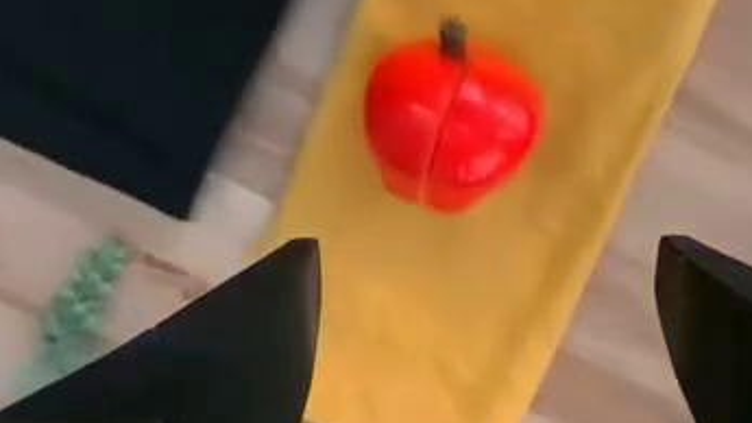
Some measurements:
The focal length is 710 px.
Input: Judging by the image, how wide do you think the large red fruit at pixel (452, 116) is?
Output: roughly 5.7 cm
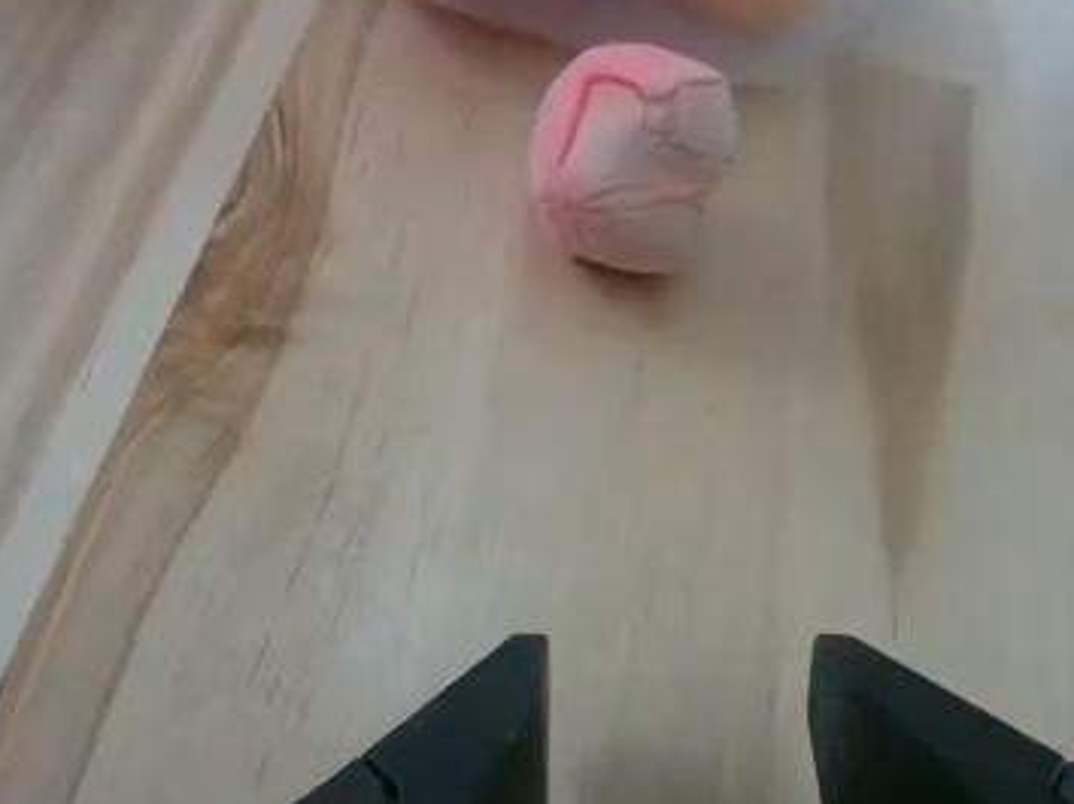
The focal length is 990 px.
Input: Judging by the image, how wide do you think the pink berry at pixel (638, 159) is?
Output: roughly 2.7 cm
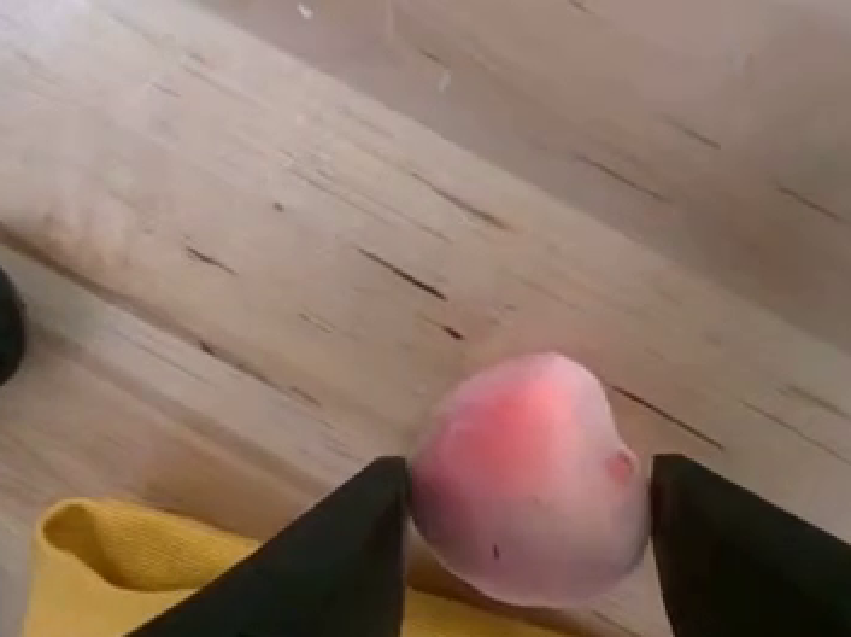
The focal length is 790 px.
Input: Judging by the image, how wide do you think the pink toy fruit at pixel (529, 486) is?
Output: roughly 2.9 cm
